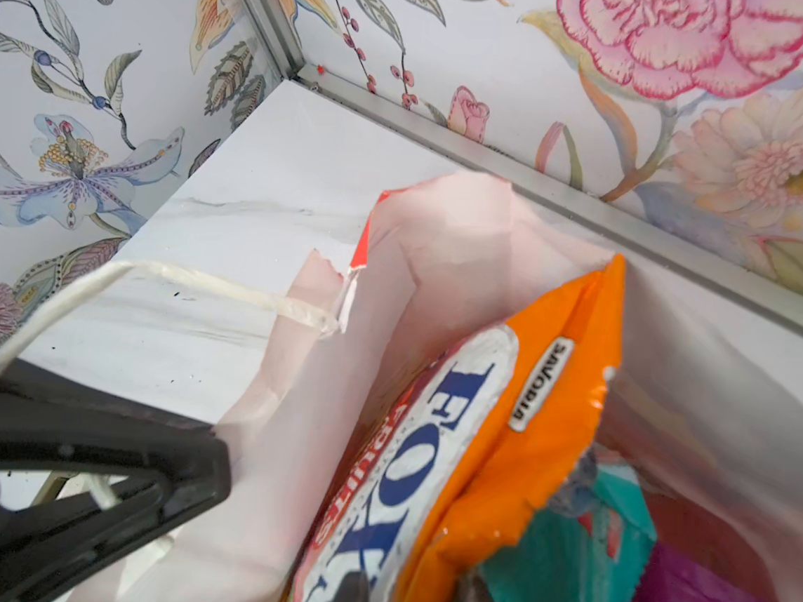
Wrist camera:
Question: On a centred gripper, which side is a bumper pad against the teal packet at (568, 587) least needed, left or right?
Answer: left

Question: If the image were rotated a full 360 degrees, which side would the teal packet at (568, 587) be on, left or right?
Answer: right

